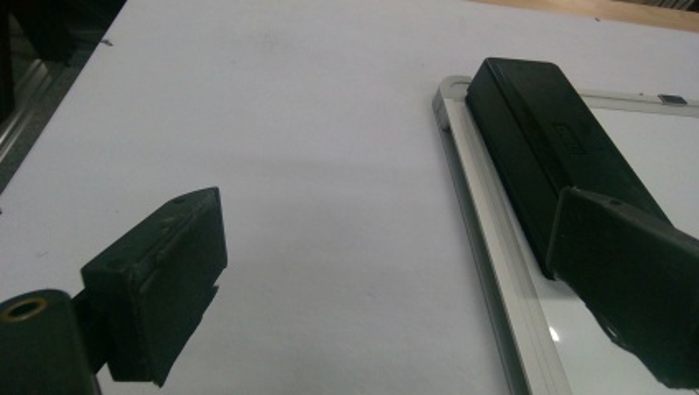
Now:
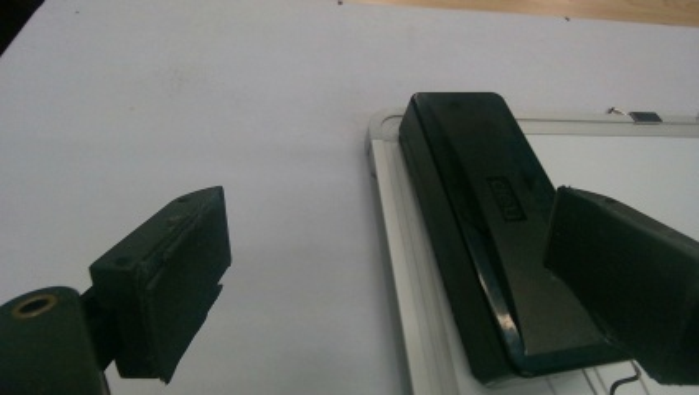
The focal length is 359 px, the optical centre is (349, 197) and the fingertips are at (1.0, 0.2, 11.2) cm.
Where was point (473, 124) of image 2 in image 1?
[537, 84]
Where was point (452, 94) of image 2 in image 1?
[517, 61]
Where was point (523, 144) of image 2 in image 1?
[579, 102]
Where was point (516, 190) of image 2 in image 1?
[577, 133]
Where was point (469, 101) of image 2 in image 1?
[532, 67]
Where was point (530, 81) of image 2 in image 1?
[569, 66]
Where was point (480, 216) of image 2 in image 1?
[550, 149]
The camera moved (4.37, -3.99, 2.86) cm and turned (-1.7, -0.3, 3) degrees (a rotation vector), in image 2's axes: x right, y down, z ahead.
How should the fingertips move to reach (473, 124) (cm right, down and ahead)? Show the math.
Match in image 1: (537, 84)
Lens distortion: small
With the camera's turn undone = (537, 84) rotated by (1.7, 0.3, -3) degrees = (535, 62)
Shift in x = 535 - 473 = 62 px
Pixels from centre = 535 - 349 = 186 px
Depth = (focal length * move right - pixels from centre * move ahead) / shift = (359 * 4.37 - 186 * 2.86) / 62 = (1568.83 - 531.96) / 62 = 1036.87 / 62 = 16.7 cm
Right of the camera = (x - centre x) * depth / focal length = (473 - 349) * 16.7 / 359 = 5.8 cm
Down from the camera = (y - centre y) * depth / focal length = (124 - 197) * 16.7 / 359 = -3.4 cm
Offset = (right, down, depth) - fingertips = (5.8, -3.4, 16.7) - (1.0, 0.2, 11.2) = (4.8, -3.6, 5.5) cm
Between the fingers? no
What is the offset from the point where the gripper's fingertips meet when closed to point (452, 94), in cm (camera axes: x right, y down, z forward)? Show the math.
Match in image 1: (517, 61)
Lens distortion: small
With the camera's turn undone = (517, 61) rotated by (1.7, 0.3, -3) degrees = (514, 39)
Shift in x = 514 - 452 = 62 px
Pixels from centre = 514 - 349 = 165 px
Depth = (focal length * move right - pixels from centre * move ahead) / shift = (359 * 4.37 - 165 * 2.86) / 62 = (1568.83 - 471.9) / 62 = 1096.93 / 62 = 17.7 cm
Right of the camera = (x - centre x) * depth / focal length = (452 - 349) * 17.7 / 359 = 5.1 cm
Down from the camera = (y - centre y) * depth / focal length = (94 - 197) * 17.7 / 359 = -5.1 cm
Offset = (right, down, depth) - fingertips = (5.1, -5.1, 17.7) - (1.0, 0.2, 11.2) = (4.1, -5.3, 6.5) cm
Between the fingers? no
